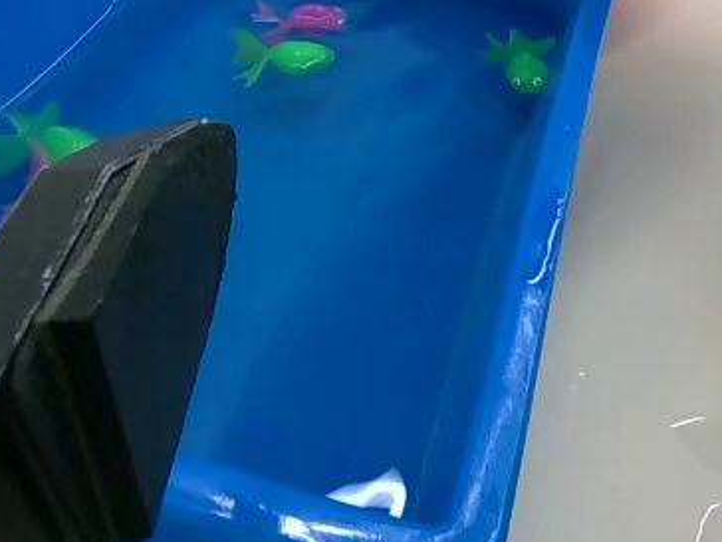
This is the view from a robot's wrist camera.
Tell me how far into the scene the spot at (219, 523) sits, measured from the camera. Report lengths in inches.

5.5in

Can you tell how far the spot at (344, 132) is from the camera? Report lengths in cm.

29.2cm

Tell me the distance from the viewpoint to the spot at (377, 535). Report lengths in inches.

5.4in

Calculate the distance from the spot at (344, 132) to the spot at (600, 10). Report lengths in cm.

10.3cm

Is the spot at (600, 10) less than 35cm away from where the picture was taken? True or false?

true

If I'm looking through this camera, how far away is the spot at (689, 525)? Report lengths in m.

0.220m

